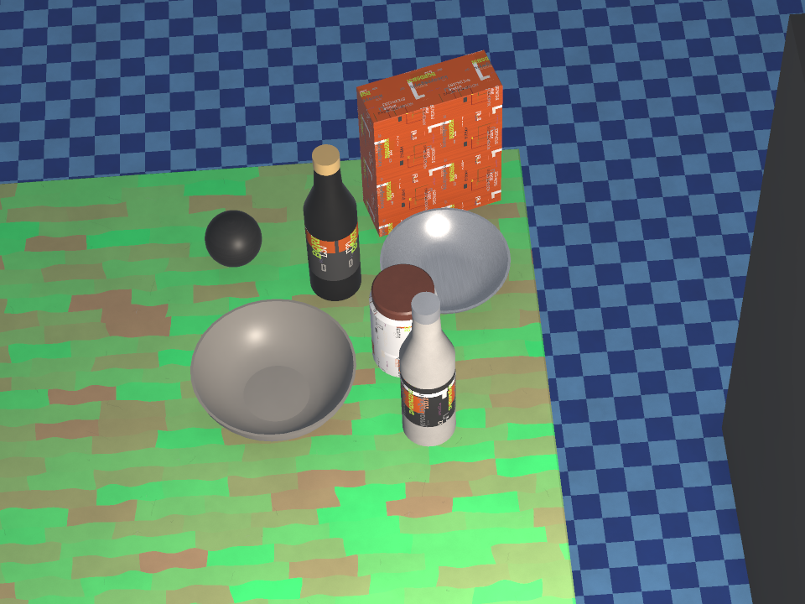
Q1. Checking: how far is the ball at [233, 238] from my camera right now? Answer in a sentence.
A1. The camera is 2.66 m from the ball at [233, 238].

Q2. What's the depth to the box at [431, 139]? Tell me briefly.
A2. Estimated at 2.62 m.

Q3. Say whether the bottle at [428, 376] is located less than 1 m from the camera that shot this.
A3. No.

Q4. The bowl at [451, 255] — depth? Tell me briefly.
A4. Somewhere near 2.71 m.

Q5. what is distance of the surface at [407, 53] to the camera
Tell me briefly.
A5. 3.82 m.

